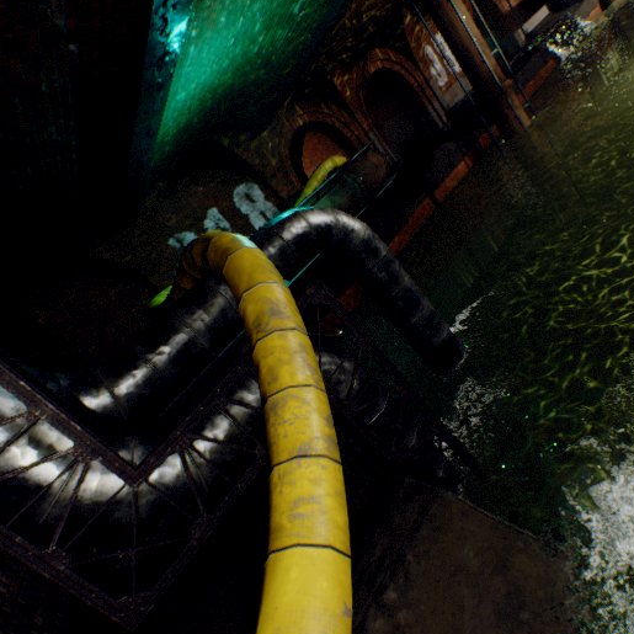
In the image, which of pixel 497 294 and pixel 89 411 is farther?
pixel 497 294

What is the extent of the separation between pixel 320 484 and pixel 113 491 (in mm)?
1521

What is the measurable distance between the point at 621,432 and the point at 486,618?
311 inches

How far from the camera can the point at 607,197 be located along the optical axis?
1453 centimetres

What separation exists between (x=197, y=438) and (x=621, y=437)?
333 inches

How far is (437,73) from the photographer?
60.8 feet

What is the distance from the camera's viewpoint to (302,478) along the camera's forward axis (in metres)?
2.00

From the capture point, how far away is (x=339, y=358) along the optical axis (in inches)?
145

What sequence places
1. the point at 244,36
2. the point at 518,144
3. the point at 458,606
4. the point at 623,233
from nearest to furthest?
1. the point at 458,606
2. the point at 244,36
3. the point at 623,233
4. the point at 518,144

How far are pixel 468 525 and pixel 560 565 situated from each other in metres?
0.45

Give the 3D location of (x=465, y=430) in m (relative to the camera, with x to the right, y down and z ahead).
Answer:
(3.96, 3.01, 10.16)

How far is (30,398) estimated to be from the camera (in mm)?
2437

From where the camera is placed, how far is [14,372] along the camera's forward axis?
2432 mm

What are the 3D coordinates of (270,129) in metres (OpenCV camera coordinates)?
(-1.43, -5.82, 12.57)

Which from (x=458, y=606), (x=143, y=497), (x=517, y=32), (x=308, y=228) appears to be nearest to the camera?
(x=458, y=606)

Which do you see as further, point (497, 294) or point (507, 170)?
point (507, 170)

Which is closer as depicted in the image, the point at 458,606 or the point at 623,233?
the point at 458,606

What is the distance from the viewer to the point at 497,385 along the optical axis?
35.1ft

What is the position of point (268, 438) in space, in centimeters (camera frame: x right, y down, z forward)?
(-28, 73, 233)

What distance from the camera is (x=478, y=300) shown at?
45.4 feet

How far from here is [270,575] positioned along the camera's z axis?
5.61 feet

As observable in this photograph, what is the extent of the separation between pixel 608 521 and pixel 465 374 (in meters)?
3.80

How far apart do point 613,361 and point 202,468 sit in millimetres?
9812
